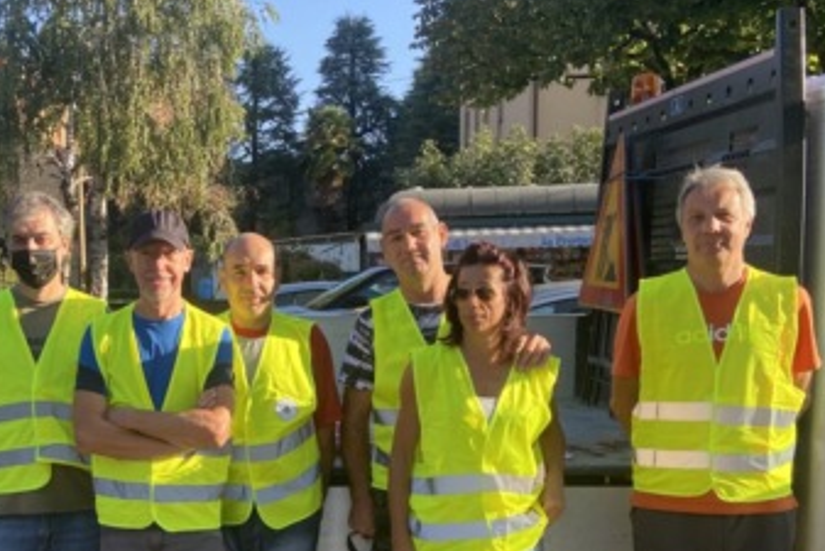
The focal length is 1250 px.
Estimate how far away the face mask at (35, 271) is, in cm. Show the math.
Opposite edges: (11, 266), (59, 266)
Physical span ≈ 13.4 cm
Apparent span = 59 − 11 = 48 px
Distance from the camera = focal length × physical span ÷ apparent span = 1250 × 13.4 ÷ 48 = 349.0 cm
